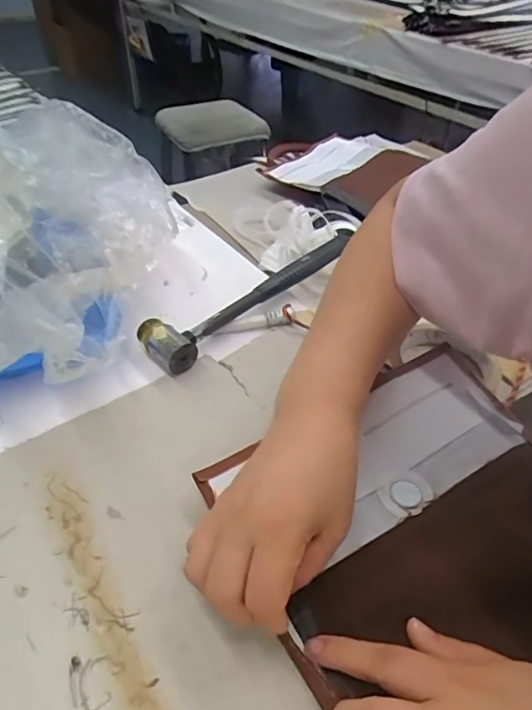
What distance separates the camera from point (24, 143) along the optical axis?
1.244ft

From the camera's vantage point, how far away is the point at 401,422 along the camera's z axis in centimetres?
37.1

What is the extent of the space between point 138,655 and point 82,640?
33 mm

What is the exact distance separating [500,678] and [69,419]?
324mm

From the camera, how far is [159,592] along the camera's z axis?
0.988 feet

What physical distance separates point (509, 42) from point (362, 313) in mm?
1334

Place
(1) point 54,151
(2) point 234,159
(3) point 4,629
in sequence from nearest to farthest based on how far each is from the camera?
(3) point 4,629 → (1) point 54,151 → (2) point 234,159

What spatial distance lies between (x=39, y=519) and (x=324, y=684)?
20.5cm

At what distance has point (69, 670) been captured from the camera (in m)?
0.270

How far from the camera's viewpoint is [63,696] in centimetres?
26.2

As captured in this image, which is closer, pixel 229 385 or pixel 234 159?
pixel 229 385

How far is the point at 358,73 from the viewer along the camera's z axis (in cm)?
159.2

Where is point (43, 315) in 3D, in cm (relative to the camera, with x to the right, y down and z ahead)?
(-14.5, -2.6, 32.7)

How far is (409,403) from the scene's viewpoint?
1.247 ft

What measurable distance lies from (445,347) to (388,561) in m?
0.187

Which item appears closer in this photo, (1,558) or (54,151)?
(1,558)

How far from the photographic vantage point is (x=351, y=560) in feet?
0.999

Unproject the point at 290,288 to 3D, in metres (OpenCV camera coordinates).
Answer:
(0.025, -0.066, 0.498)

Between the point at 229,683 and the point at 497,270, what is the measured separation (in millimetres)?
270

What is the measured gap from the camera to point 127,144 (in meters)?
0.449

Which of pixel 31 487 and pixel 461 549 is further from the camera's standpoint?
pixel 31 487

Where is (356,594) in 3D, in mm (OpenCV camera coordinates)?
(53, 140, 293)

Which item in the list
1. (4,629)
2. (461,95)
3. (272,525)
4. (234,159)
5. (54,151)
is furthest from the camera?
(234,159)
